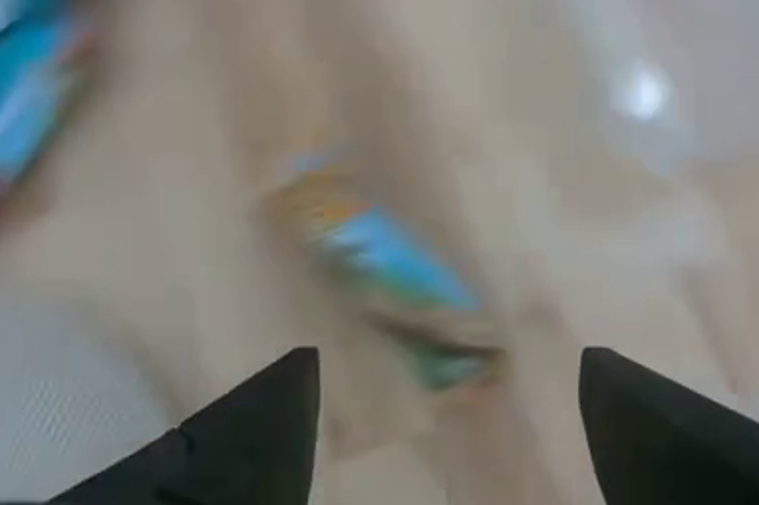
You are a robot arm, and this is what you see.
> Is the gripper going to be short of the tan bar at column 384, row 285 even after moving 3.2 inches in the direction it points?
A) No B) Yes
B
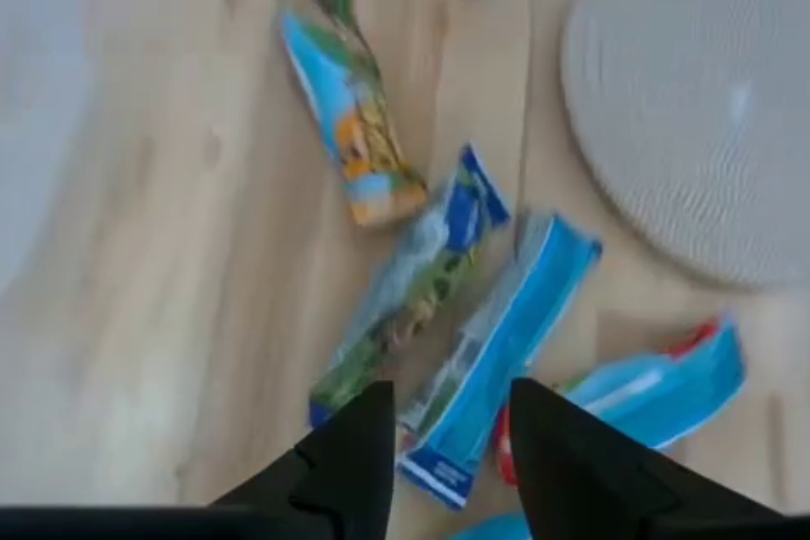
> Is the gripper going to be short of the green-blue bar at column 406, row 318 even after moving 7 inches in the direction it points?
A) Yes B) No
B
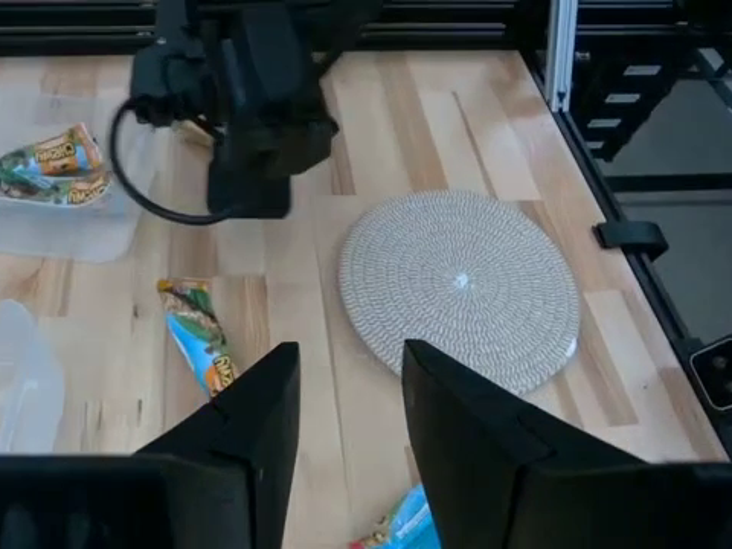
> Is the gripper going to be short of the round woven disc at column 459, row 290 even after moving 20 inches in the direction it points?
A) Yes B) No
B
